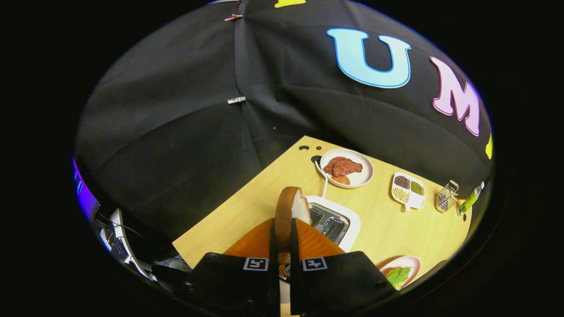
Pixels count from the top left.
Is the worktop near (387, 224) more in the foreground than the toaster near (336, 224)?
nope
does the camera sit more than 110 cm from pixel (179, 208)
nope
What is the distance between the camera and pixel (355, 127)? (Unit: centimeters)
roughly 56.7 cm
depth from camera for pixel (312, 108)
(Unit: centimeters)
roughly 63.3 cm
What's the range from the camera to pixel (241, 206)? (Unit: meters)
roughly 0.417 m
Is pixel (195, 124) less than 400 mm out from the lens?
nope
